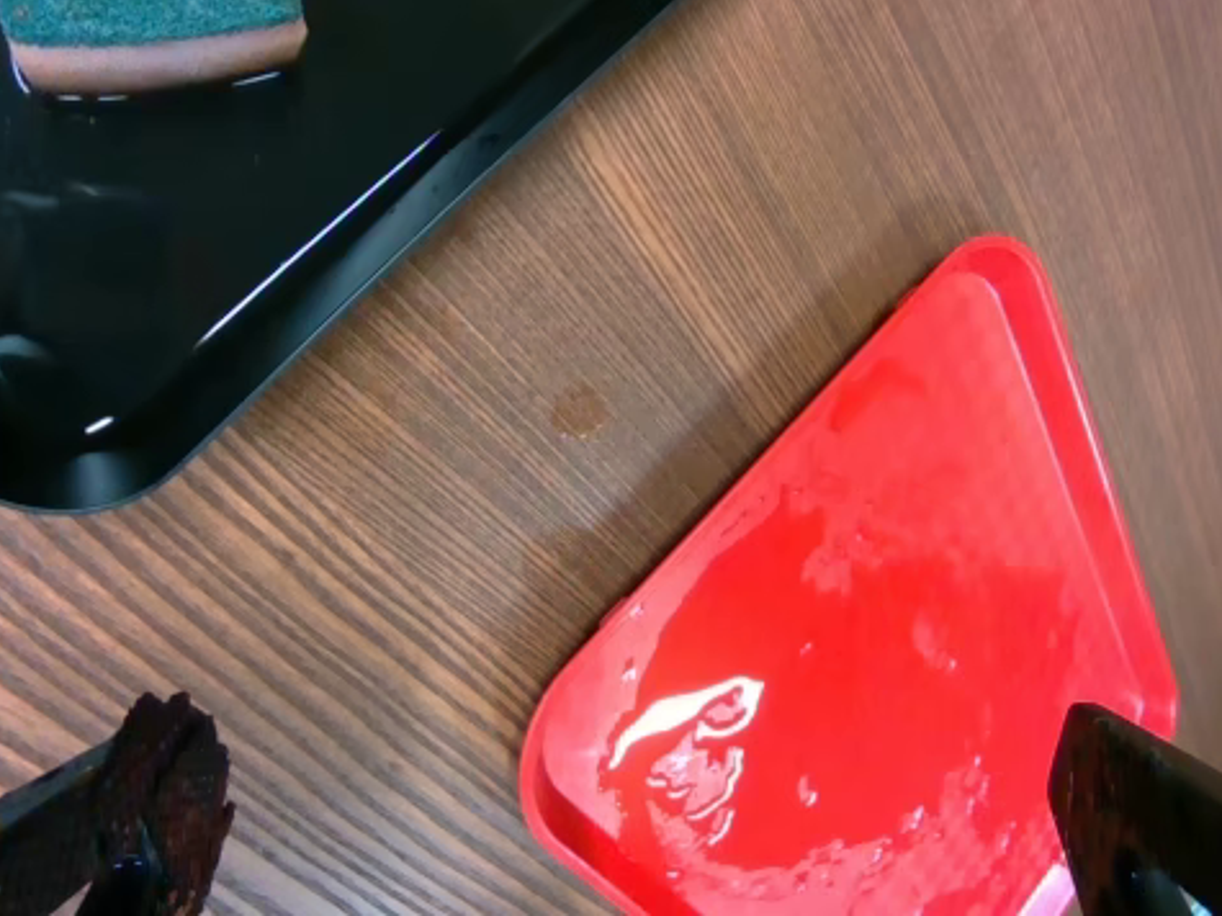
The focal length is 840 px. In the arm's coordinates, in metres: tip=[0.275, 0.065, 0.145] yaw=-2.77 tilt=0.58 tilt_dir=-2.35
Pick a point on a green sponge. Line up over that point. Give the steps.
Green sponge: at (150, 37)
Going straight down, the gripper lands at: (333, 459)
Gap right in the picture ≈ -0.036 m
Gap up in the picture ≈ 0.096 m
Picture right, in the arm's axes = (cos(yaw), sin(yaw)) = (cos(-2.77), sin(-2.77)) = (-0.932, -0.363)
Picture up, in the arm's axes = (-sin(yaw), cos(yaw)) = (0.363, -0.932)
Move = gap right × picture right + gap up × picture up = -0.036 × (-0.932, -0.363) + 0.096 × (0.363, -0.932) = (0.068, -0.076) m
Goal = tip + move = (0.275, 0.065) + (0.068, -0.076) = (0.343, -0.011) m
Length of the move = √(0.068² + (-0.076)²) = 0.102 m
Already lined up (within 0.02 m)? 0.102 ≥ 0.02, so no
